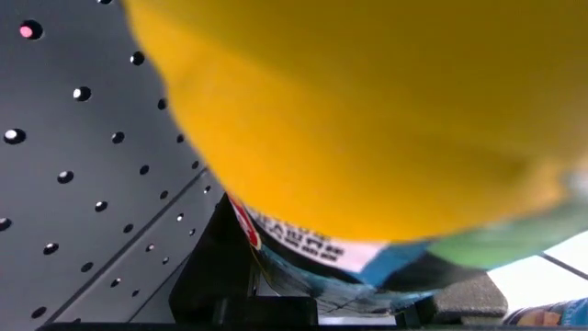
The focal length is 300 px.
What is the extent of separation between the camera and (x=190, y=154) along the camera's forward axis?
17.4 cm

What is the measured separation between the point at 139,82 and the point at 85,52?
0.93 inches

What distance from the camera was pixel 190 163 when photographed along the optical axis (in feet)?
0.580

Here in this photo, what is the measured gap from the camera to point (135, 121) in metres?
0.134

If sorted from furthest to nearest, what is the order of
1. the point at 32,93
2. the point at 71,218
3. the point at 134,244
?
the point at 134,244
the point at 71,218
the point at 32,93

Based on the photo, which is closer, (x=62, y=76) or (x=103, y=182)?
(x=62, y=76)

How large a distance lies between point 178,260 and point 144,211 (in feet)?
0.197

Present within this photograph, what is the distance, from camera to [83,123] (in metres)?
0.114

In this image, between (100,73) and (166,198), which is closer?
(100,73)

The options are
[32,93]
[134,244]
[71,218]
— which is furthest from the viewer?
[134,244]

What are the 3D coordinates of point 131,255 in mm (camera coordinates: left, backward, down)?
(91, -169, 49)

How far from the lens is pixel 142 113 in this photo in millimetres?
135

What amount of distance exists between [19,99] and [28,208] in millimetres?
43

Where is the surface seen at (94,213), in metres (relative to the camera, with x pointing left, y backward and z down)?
(0.091, -0.137, 0.021)

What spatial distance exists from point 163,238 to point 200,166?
0.049m

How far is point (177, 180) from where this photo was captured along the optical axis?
174mm

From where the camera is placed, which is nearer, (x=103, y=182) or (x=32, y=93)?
(x=32, y=93)

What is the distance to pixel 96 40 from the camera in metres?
0.105

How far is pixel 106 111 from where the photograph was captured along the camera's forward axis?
0.120m

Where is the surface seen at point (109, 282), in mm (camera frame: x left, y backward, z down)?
(101, -164, 63)

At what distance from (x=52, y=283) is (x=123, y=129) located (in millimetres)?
78

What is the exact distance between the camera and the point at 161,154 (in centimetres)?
15.4

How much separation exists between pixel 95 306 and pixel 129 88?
12.2cm
